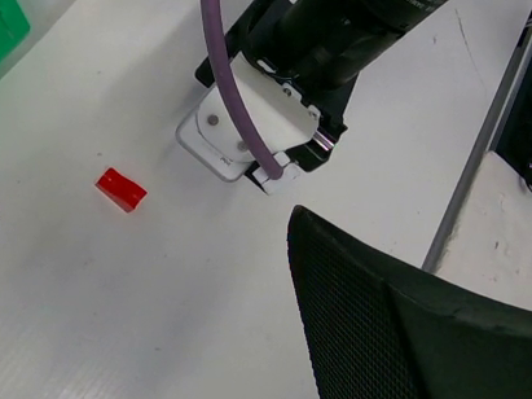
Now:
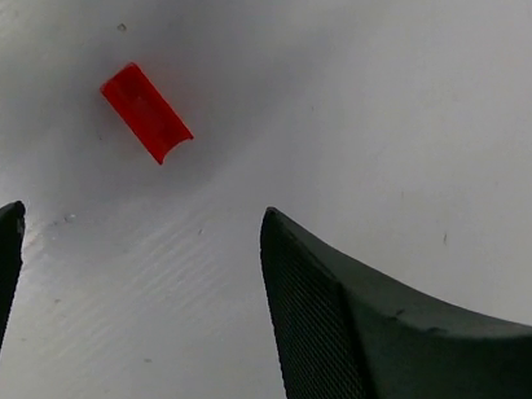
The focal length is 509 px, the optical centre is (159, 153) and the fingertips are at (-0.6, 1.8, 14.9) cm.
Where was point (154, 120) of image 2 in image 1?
[124, 189]
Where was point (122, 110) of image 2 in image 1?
[108, 189]
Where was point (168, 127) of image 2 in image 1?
[133, 191]
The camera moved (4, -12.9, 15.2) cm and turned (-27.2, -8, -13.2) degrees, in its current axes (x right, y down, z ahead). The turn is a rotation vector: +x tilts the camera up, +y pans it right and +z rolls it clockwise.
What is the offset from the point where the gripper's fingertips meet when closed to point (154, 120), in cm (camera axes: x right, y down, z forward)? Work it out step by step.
In image 1: (124, 189)
Lens distortion: small
Corrected for the turn = (124, 189) rotated by (27.2, 8, 13.2) degrees = (218, -64)
Disparity in y = -64 - 120 = -184 px
Pixels from centre = -64 - 153 = -217 px
Depth = (focal length · move down - pixels from centre · move ahead) / disparity = (509 · (-12.9) - (-217) · 15.2) / (-184) = (-6566.1 - (-3298.4)) / (-184) = -3267.7 / (-184) = 17.8 cm
Right of the camera = (x - centre x) · depth / focal length = (154 - 159) · 17.8 / 509 = -0.2 cm
Down from the camera = (y - centre y) · depth / focal length = (120 - 153) · 17.8 / 509 = -1.2 cm
Offset = (right, down, depth) - fingertips = (-0.2, -1.2, 17.8) - (-0.6, 1.8, 14.9) = (0.4, -3.0, 2.9) cm
Between the fingers? no
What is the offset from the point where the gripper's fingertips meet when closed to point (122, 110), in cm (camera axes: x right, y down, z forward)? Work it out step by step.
In image 1: (108, 189)
Lens distortion: small
Corrected for the turn = (108, 189) rotated by (27.2, 8, 13.2) degrees = (201, -68)
Disparity in y = -68 - 110 = -178 px
Pixels from centre = -68 - 153 = -221 px
Depth = (focal length · move down - pixels from centre · move ahead) / disparity = (509 · (-12.9) - (-221) · 15.2) / (-178) = (-6566.1 - (-3359.2)) / (-178) = -3206.9 / (-178) = 18.0 cm
Right of the camera = (x - centre x) · depth / focal length = (122 - 159) · 18.0 / 509 = -1.3 cm
Down from the camera = (y - centre y) · depth / focal length = (110 - 153) · 18.0 / 509 = -1.5 cm
Offset = (right, down, depth) - fingertips = (-1.3, -1.5, 18.0) - (-0.6, 1.8, 14.9) = (-0.7, -3.3, 3.1) cm
Between the fingers? no
